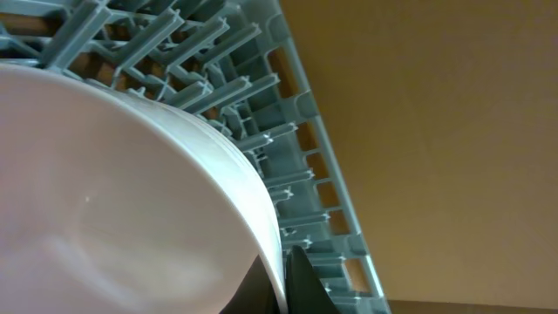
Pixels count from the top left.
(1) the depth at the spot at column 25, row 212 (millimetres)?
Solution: 120
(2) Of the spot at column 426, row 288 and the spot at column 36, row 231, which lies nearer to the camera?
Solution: spot at column 36, row 231
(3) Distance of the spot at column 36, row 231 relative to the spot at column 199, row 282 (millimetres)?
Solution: 77
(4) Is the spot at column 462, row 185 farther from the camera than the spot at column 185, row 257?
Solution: Yes.
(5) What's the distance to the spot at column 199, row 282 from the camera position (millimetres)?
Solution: 147
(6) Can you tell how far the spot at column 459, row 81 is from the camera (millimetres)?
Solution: 294
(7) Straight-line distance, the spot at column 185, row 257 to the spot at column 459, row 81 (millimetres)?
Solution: 310
